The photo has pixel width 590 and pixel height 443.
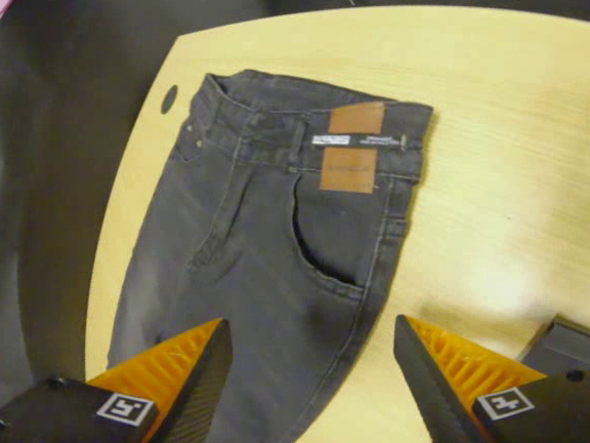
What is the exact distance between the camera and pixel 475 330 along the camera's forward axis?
0.15m

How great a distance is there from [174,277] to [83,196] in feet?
1.28

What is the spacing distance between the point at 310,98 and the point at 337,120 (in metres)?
0.04

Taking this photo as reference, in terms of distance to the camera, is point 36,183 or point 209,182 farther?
point 36,183

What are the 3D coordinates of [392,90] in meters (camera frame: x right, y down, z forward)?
(0.066, -0.099, 0.200)

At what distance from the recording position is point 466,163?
0.535ft

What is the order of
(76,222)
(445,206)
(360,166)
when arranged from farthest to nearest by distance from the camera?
(76,222), (360,166), (445,206)

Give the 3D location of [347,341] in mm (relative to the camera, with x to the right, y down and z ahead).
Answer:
(31, 84, 189)

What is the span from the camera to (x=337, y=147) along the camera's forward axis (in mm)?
209

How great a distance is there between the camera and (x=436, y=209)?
6.76 inches

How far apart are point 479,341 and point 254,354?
0.16 metres

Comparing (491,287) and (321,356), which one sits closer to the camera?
(491,287)

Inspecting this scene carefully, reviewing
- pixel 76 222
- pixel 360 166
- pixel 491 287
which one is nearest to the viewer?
pixel 491 287

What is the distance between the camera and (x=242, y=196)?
0.27 m

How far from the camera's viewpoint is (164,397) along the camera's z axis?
0.08 metres

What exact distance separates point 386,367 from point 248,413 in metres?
0.14

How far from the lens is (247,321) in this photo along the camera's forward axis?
0.25 m

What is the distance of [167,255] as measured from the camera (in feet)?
1.19

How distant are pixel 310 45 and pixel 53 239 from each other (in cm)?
62.9

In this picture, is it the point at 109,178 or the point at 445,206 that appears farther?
the point at 109,178

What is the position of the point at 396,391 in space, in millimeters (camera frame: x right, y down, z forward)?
(58, 117, 168)

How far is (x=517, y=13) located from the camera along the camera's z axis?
137 mm

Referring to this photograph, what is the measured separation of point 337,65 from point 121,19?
501mm
